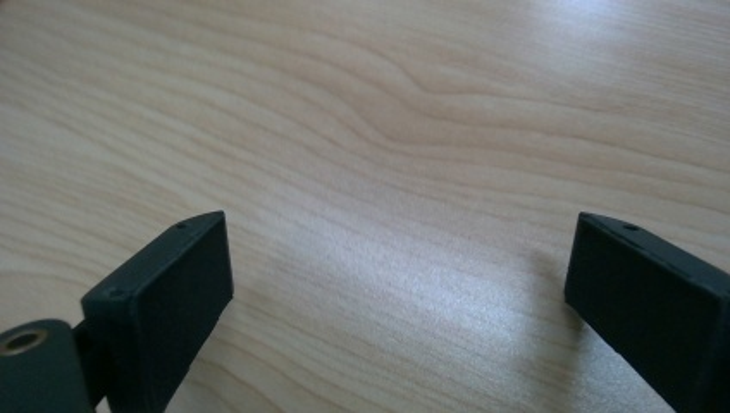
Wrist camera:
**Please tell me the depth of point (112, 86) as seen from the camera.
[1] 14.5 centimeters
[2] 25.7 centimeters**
[1]

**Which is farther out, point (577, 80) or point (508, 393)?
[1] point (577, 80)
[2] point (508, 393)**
[1]

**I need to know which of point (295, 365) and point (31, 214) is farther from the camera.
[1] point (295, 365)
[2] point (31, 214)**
[2]

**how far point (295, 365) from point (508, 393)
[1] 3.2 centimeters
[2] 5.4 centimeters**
[2]

